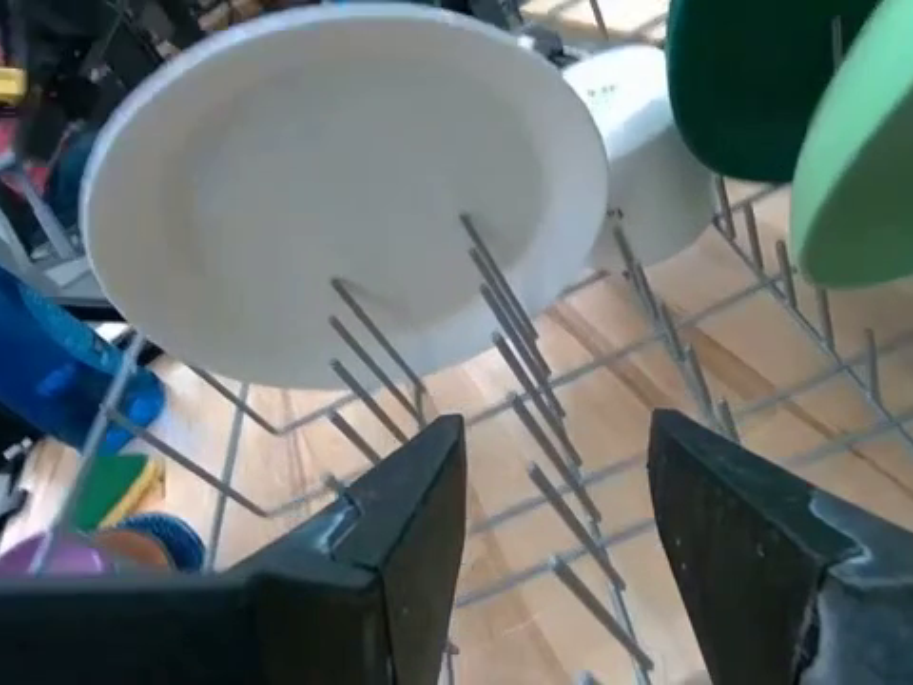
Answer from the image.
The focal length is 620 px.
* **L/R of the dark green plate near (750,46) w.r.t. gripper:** Right
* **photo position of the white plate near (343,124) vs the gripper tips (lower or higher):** Higher
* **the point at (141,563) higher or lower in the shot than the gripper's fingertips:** Lower
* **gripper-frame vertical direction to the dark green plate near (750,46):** Up
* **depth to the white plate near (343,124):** 24.8 centimeters
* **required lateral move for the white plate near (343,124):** Left
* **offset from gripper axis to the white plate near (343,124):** 7.2 centimeters left and 5.0 centimeters up
